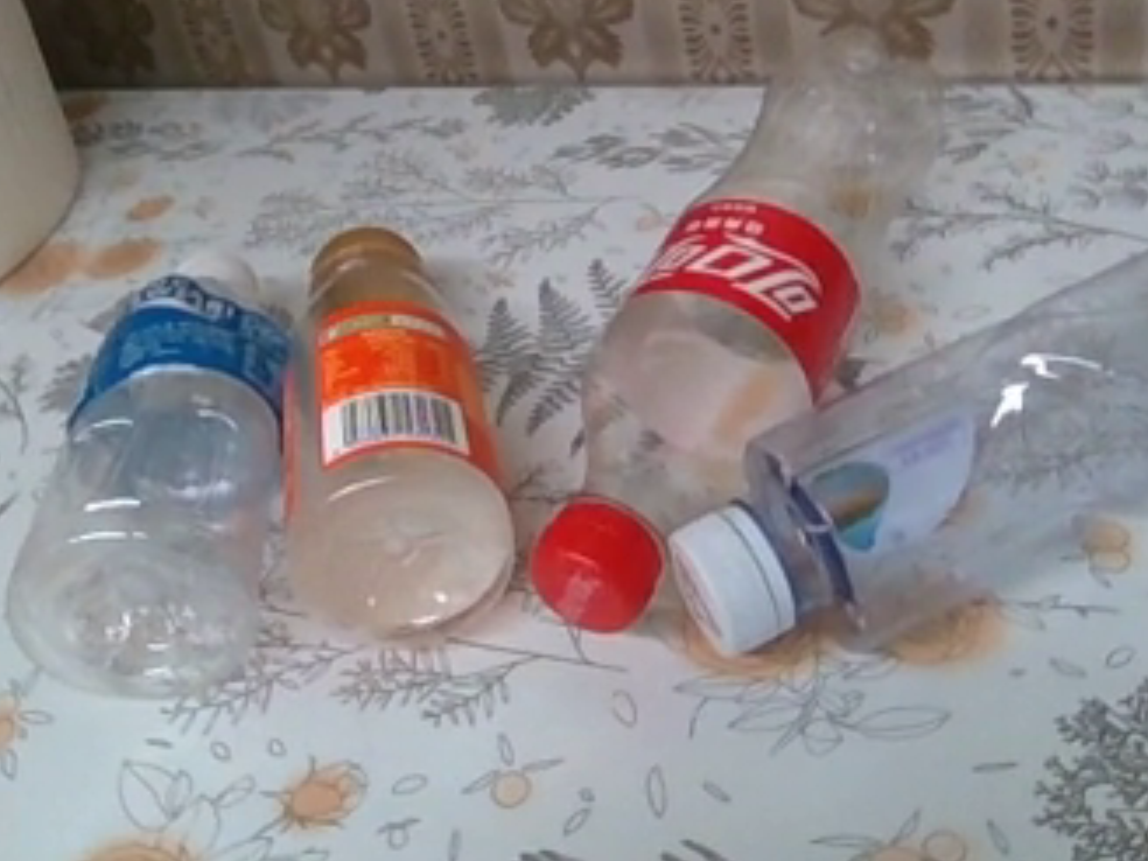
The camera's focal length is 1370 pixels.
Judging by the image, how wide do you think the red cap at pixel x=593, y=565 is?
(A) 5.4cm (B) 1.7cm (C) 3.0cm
C
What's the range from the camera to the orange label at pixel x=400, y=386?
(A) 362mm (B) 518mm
A
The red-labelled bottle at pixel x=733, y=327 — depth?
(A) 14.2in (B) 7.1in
A
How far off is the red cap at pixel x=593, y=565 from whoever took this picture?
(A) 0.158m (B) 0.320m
B
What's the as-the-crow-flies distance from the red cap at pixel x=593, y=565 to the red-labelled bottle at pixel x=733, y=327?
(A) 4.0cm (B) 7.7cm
B
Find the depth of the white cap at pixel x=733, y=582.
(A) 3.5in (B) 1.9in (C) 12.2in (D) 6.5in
C
